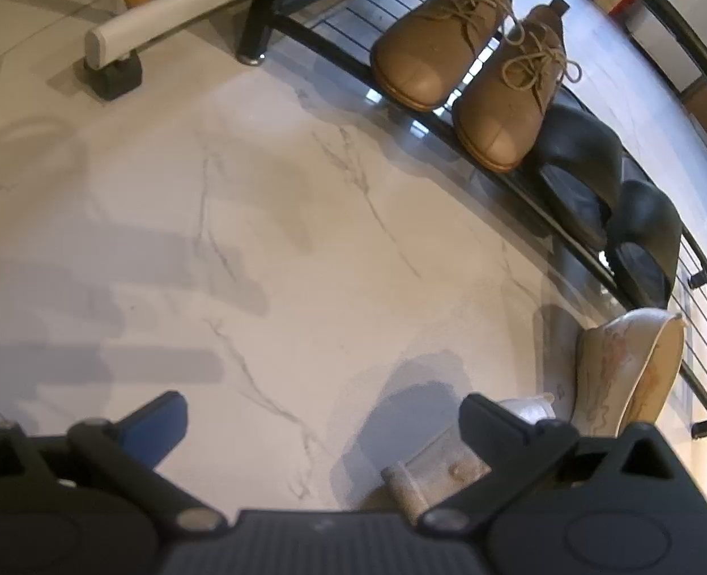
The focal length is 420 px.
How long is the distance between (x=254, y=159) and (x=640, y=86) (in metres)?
1.58

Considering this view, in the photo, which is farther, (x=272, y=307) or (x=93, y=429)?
(x=272, y=307)

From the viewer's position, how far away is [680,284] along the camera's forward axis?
1.881 feet

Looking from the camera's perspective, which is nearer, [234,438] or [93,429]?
[93,429]

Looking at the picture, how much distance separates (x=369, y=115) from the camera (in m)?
0.37

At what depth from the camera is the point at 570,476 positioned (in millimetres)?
82

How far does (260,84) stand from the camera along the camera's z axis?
1.087 feet

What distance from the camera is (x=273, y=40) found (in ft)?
1.19

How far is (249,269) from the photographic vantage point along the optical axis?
10.30 inches

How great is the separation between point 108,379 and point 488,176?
1.045ft

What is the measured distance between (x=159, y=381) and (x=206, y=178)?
14.3 centimetres

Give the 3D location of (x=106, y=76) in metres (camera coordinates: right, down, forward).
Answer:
(-0.174, -0.154, 0.237)

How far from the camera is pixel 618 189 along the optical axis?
1.172 ft

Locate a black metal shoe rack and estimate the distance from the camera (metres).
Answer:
[533, 176], 0.353 metres

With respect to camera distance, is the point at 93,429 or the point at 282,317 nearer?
the point at 93,429

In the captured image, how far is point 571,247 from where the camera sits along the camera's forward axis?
34.7 cm

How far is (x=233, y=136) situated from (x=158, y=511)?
290 mm

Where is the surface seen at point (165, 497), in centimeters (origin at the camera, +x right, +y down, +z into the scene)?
(-3.3, 3.7, 6.2)
